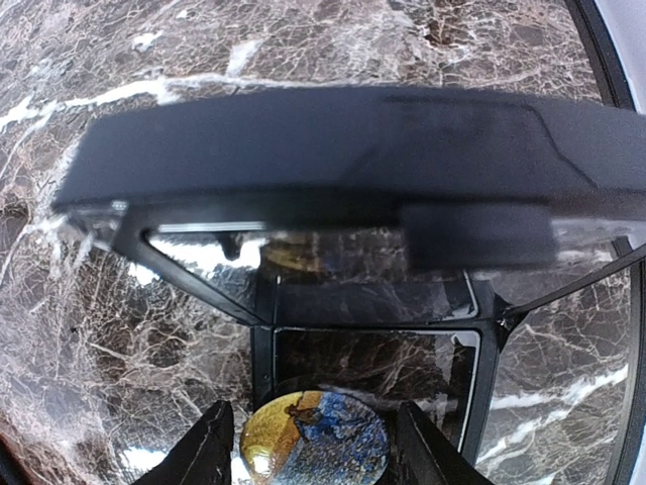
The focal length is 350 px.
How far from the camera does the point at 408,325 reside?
9.5 centimetres

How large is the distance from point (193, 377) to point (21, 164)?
0.389 ft

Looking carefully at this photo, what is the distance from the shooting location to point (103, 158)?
3.4 centimetres

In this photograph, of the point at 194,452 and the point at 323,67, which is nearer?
the point at 194,452

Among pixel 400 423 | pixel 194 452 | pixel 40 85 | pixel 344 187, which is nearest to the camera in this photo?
pixel 344 187

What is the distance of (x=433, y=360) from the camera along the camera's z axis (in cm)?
9.5

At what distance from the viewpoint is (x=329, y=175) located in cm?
3.0

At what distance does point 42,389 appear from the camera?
11.4 cm

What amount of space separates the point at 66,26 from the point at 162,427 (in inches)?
6.93

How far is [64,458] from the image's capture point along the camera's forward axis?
0.12 metres

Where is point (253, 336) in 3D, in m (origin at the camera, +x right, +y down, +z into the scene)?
(-0.018, 0.028, 0.100)

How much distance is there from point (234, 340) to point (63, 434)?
110mm

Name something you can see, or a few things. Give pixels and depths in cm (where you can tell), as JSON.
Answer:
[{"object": "brooch", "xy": [315, 440], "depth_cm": 8.6}, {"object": "clear-walled case", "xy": [333, 172]}]

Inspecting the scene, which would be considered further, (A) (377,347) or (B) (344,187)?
(A) (377,347)

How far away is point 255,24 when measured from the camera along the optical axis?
9.8 cm

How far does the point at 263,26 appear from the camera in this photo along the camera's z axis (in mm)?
98

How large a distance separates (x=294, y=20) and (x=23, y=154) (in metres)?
0.13

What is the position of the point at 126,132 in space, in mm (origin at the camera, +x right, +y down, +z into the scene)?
(-21, -13, 34)
